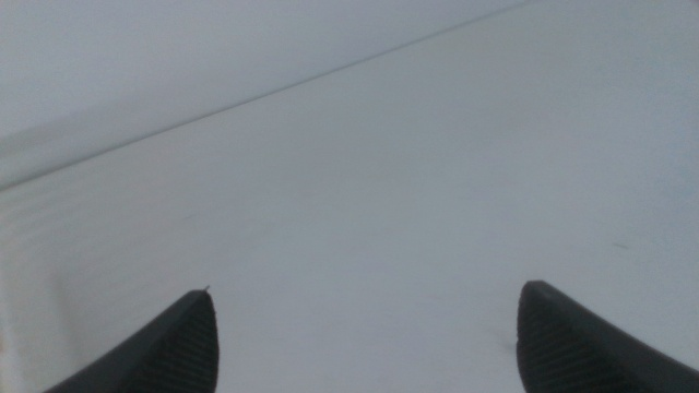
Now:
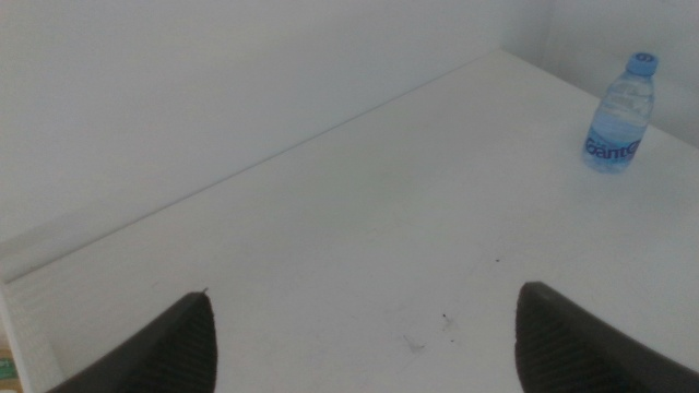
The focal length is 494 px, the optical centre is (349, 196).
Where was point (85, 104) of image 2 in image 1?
out of view
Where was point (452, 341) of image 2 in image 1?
hidden
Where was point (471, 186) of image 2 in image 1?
[594, 153]
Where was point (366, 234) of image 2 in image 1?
[460, 199]
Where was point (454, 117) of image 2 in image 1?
[573, 60]
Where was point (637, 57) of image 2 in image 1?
out of view
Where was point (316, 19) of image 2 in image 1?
out of view
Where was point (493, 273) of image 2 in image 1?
[623, 274]
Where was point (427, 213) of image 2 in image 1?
[538, 182]
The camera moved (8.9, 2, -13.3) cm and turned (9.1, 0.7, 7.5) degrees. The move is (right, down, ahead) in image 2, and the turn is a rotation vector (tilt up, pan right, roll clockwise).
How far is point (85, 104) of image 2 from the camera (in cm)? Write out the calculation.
In image 1: out of view, so can't triangulate
Depth ≈ 54.6 cm
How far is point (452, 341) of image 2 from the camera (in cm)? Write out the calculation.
In image 1: hidden, so can't triangulate
Depth ≈ 52.0 cm
